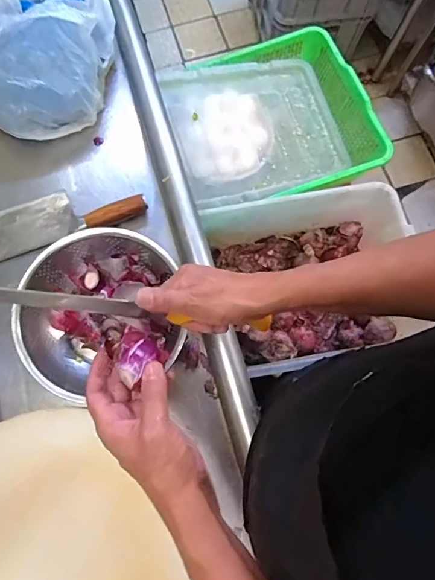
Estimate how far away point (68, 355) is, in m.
0.54
